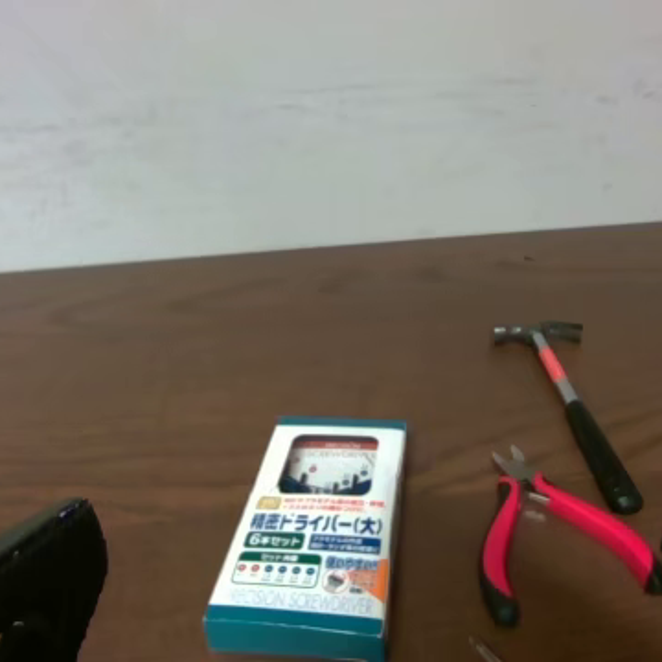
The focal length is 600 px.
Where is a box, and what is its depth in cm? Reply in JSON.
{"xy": [300, 589], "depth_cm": 25.4}
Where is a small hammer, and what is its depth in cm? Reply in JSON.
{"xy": [620, 493], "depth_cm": 30.5}
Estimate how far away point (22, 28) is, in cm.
48.6
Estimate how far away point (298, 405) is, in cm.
39.7
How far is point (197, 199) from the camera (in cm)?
57.6
